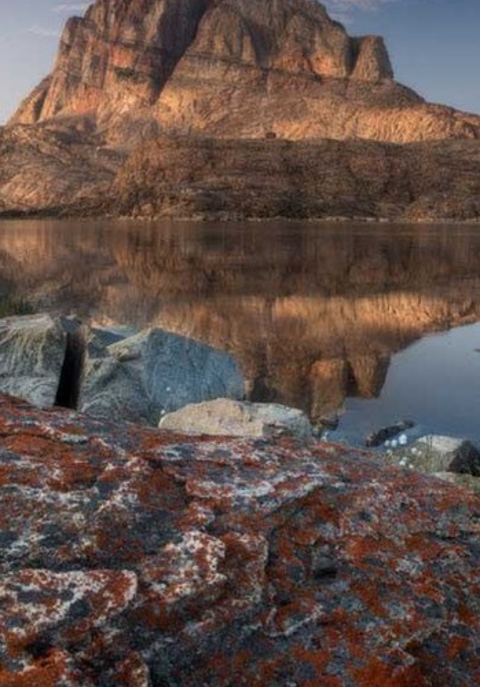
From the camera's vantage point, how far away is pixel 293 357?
55.8ft

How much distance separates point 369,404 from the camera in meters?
13.4

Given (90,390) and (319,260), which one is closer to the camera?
(90,390)

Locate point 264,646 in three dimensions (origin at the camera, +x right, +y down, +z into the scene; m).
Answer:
(0.07, 0.82, 1.75)

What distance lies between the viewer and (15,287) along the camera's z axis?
29644 mm

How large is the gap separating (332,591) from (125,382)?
329 inches

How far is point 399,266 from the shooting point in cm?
3958

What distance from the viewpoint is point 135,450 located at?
8.42 ft

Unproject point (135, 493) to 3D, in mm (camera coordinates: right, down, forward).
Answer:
(-357, 511, 2256)

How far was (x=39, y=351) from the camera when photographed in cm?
1118

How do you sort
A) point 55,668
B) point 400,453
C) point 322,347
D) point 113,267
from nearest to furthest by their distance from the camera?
1. point 55,668
2. point 400,453
3. point 322,347
4. point 113,267

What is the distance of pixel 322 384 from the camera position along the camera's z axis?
14.6 metres

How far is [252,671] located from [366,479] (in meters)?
1.03

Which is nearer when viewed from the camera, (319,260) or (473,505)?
(473,505)

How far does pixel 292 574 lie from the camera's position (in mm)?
2026

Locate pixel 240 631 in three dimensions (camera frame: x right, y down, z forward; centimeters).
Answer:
(0, 79, 178)

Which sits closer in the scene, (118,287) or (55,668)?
(55,668)

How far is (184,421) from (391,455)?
277 cm

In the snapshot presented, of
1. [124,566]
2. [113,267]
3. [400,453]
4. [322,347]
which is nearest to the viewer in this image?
[124,566]

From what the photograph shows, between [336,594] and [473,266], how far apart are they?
4079cm

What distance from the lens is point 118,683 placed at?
155cm

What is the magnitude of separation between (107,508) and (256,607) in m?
0.60

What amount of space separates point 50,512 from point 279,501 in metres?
0.78
